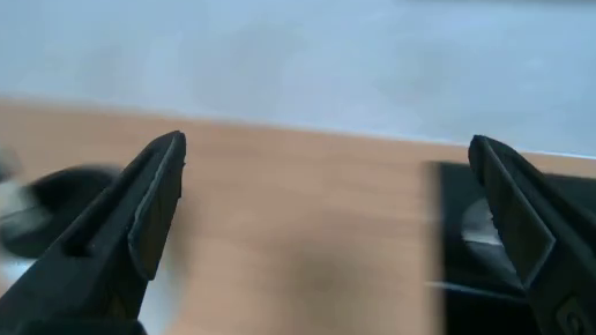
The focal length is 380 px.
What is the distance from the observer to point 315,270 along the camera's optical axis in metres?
0.567

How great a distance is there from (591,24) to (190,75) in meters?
0.826

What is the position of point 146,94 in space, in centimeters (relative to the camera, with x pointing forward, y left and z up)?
(97.0, 39.4, 19.1)

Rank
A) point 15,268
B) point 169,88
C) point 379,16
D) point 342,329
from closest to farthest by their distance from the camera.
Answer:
point 15,268 < point 342,329 < point 379,16 < point 169,88

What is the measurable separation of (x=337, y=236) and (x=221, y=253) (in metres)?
0.187

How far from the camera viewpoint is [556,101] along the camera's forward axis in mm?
759

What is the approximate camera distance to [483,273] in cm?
55.8

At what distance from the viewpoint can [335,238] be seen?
0.616m

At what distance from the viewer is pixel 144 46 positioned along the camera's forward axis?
876mm

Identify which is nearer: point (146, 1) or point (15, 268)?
point (15, 268)

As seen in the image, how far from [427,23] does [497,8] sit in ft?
0.399

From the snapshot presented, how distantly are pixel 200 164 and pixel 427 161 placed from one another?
0.462 meters

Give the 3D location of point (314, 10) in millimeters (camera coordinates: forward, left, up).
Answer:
(739, -32, 313)

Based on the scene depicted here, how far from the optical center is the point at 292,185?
721 mm

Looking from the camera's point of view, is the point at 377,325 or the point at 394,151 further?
the point at 394,151

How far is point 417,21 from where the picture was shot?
0.712m

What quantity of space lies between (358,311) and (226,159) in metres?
0.402

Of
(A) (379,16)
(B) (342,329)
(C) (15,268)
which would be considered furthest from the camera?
(A) (379,16)

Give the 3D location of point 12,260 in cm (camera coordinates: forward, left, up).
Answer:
(34.8, 26.2, -8.5)

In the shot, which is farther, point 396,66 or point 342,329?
point 396,66

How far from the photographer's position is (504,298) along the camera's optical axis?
524 millimetres

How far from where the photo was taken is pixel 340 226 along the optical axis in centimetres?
63.4

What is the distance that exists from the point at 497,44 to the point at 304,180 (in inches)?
17.90
